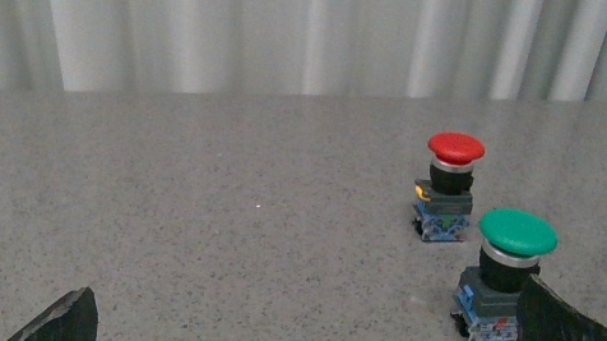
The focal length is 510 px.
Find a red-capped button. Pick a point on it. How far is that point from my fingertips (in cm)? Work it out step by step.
Where the fingertips would meet: pixel (302, 285), depth ≈ 10.2 cm
Red-capped button: pixel (453, 147), depth ≈ 35.3 cm
Ahead = object depth − fingertip depth = 35.3 − 10.2 = 25.1 cm
Right of the fingertips ≈ 13.0 cm
Down from the fingertips ≈ -5.0 cm
Straight-line distance = √(ahead² + right² + down²) = √(25.1² + 13.0² + (-5.0)²) = 28.7 cm
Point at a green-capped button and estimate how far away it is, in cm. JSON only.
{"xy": [515, 230], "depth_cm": 26.3}
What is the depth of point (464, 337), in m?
0.30
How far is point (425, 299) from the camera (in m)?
0.33
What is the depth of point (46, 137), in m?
0.55
